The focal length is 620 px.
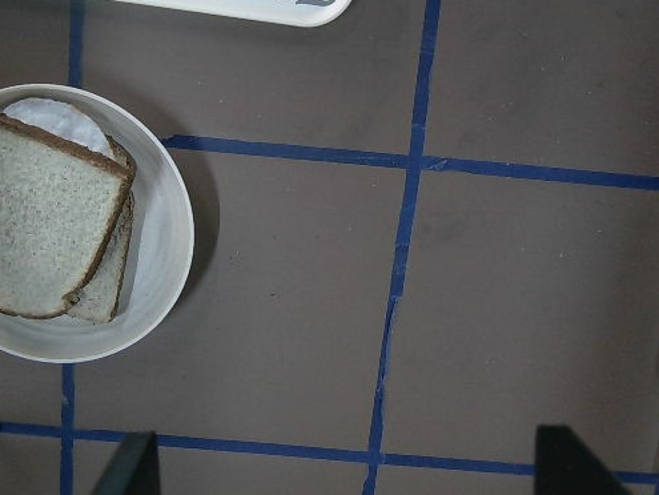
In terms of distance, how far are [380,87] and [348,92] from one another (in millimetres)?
23

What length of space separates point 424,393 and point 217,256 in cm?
19.2

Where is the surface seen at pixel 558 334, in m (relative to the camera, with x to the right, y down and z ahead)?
(0.173, 0.066, 0.483)

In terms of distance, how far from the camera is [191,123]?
432 millimetres

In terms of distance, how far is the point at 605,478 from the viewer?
0.124 metres

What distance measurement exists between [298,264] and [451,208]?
0.119m

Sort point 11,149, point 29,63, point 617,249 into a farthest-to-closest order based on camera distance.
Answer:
point 617,249 > point 29,63 > point 11,149

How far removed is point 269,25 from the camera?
1.368 feet

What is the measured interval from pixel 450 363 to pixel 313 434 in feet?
0.396

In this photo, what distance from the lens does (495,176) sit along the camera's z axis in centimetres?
45.1

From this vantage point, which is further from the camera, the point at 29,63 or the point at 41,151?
the point at 29,63

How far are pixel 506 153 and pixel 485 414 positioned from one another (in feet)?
0.668

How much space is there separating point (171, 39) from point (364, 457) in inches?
13.73

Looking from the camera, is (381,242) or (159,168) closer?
(159,168)

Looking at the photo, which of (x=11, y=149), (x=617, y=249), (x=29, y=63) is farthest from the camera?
(x=617, y=249)

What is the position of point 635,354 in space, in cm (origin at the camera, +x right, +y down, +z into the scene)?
(23.4, 8.2, 49.0)

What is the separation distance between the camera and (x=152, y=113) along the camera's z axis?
1.408 feet

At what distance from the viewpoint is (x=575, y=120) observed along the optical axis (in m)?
0.444

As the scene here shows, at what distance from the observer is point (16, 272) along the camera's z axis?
1.393 ft

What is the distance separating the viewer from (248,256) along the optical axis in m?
0.457

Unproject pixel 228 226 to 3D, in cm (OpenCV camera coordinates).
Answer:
(-7.4, -1.5, 45.1)

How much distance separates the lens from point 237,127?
0.433 meters

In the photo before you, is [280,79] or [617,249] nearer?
[280,79]
